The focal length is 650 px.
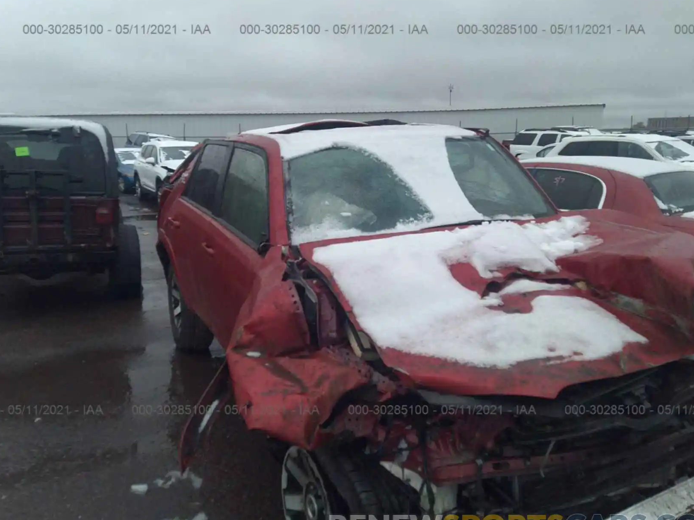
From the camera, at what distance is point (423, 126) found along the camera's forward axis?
4.48 m

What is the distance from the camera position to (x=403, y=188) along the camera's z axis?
3.69 meters

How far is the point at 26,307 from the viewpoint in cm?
725

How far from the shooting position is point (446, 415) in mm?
2402

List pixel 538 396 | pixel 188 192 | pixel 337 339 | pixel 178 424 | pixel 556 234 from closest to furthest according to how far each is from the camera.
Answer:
pixel 538 396 < pixel 337 339 < pixel 556 234 < pixel 178 424 < pixel 188 192

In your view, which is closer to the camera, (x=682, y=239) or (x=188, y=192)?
(x=682, y=239)

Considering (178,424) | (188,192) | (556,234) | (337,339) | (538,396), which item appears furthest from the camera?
(188,192)

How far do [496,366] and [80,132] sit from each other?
6.16m

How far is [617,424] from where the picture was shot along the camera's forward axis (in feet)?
7.92

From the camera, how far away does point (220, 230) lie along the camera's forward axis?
13.4 feet

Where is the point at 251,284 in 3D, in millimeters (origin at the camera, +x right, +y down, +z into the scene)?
(-490, 124, 3328)

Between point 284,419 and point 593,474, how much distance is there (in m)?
1.18

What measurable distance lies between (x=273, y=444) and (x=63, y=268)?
15.8 ft

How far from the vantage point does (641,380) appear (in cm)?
255

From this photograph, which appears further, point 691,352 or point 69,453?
point 69,453

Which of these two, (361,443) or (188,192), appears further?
(188,192)

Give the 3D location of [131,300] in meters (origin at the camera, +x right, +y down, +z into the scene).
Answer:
(-2.47, 0.46, 7.45)

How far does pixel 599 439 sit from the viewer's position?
2527 mm

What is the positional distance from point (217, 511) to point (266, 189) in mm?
1732

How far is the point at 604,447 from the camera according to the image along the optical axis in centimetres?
254

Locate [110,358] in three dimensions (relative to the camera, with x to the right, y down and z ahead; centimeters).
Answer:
(-202, 84, 554)

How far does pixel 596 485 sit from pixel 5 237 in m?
6.06

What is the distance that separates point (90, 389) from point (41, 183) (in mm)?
2796
